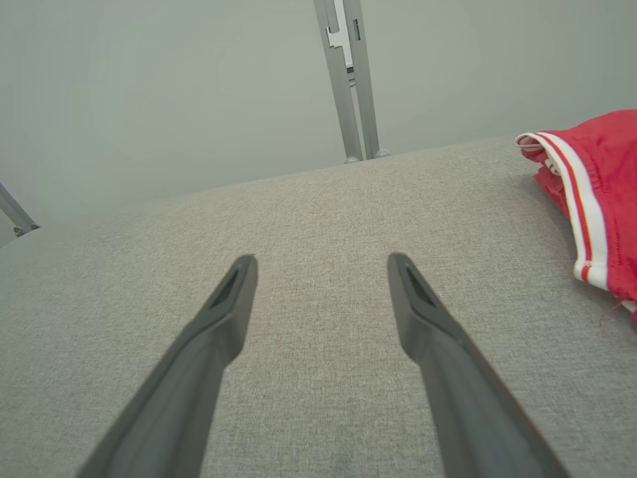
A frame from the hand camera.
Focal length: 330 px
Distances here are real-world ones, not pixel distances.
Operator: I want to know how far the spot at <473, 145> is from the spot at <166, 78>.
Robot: 62.4 cm.
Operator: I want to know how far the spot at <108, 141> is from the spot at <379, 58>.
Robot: 65.9 cm.
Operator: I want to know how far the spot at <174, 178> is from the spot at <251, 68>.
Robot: 34.9 cm.
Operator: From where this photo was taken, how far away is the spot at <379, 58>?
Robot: 63.3 cm.
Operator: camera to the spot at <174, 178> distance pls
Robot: 82.8 cm.
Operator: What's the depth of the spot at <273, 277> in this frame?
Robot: 27.2 cm.
